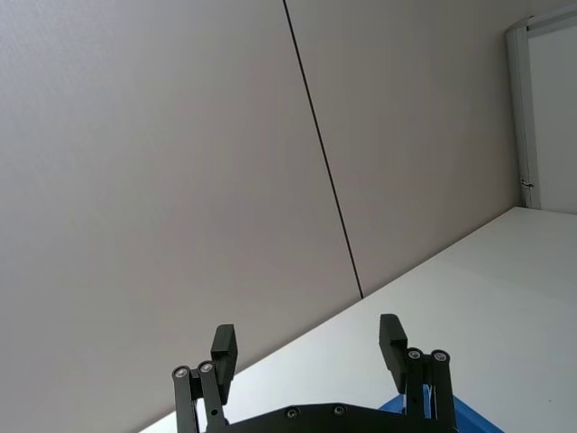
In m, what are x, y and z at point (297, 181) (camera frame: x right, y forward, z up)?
(0.010, 0.527, 0.043)

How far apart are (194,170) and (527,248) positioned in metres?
0.56

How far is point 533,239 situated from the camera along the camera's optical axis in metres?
0.62

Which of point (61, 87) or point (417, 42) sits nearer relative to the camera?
point (61, 87)

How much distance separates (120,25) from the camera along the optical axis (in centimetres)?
40.1

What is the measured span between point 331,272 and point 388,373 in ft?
0.58

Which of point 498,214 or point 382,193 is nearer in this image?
point 382,193

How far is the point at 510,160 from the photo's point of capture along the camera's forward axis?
2.409ft

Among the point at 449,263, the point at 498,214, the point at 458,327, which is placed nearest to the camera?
the point at 458,327

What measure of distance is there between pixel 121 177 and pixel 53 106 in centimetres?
10.0

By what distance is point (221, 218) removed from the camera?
485 millimetres

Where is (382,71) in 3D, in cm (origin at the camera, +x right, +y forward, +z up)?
(14.8, 56.5, 22.3)

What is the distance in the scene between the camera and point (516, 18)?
0.67 meters

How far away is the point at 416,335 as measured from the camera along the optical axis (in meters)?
0.49

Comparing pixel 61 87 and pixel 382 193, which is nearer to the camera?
pixel 61 87

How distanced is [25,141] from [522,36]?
30.79 inches

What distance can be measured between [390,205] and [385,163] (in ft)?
0.24

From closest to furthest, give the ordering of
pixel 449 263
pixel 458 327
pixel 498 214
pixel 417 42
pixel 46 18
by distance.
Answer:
1. pixel 46 18
2. pixel 458 327
3. pixel 417 42
4. pixel 449 263
5. pixel 498 214

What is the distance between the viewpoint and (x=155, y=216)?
1.465 feet

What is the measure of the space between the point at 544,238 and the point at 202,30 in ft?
2.11

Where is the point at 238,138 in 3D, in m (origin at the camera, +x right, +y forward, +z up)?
(-0.070, 0.480, 0.098)

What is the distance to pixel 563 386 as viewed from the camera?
36.4 centimetres

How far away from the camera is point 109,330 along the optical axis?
44.1 centimetres
